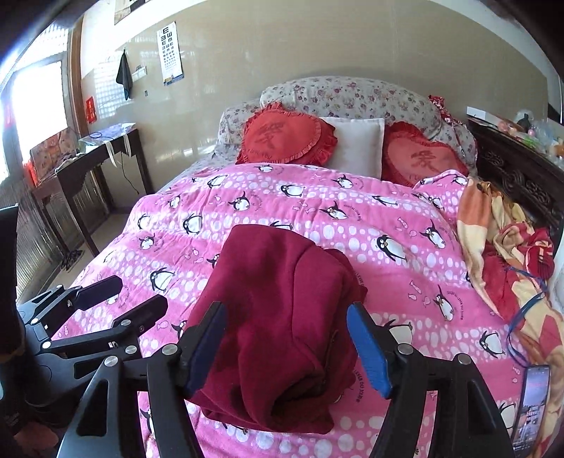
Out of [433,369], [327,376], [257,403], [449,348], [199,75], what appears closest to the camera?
[433,369]

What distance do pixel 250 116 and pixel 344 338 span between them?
103.2 cm

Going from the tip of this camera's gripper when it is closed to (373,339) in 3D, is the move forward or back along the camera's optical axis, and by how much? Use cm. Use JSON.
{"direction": "back", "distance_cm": 4.7}

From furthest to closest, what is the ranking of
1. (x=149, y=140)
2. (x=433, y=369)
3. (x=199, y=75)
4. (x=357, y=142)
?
1. (x=149, y=140)
2. (x=199, y=75)
3. (x=357, y=142)
4. (x=433, y=369)

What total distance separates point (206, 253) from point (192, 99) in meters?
1.355

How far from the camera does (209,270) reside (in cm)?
36.0

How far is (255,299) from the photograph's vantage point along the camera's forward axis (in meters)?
0.228

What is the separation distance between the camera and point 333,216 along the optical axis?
365mm

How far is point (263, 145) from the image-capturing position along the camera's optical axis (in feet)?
2.551

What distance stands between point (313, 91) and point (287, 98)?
0.405 feet

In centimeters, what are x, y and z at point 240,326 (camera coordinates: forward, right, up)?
(20.3, -4.3, -7.5)

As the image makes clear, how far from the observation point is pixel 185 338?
80 mm

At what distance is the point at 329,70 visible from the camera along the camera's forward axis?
864mm

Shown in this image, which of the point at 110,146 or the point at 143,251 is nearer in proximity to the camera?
the point at 143,251

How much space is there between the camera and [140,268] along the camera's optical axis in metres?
0.358

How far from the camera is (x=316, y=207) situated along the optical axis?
0.391 metres

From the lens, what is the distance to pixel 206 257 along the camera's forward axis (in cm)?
38.2

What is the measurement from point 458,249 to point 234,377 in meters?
0.409

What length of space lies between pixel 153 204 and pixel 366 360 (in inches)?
23.27

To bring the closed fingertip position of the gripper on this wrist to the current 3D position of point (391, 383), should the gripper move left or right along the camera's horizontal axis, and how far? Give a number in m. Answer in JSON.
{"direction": "right", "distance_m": 0.037}

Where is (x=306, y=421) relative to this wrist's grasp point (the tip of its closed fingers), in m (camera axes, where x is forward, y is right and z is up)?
(0.002, 0.017, -0.098)

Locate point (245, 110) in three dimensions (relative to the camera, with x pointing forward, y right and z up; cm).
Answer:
(89.9, -18.8, 68.7)

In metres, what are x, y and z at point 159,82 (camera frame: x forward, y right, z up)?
(1.039, -0.905, 1.228)

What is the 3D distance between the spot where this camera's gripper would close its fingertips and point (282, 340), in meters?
0.075

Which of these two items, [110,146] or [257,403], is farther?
[110,146]

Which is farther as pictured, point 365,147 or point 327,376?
point 365,147

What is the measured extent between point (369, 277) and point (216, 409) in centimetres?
25.3
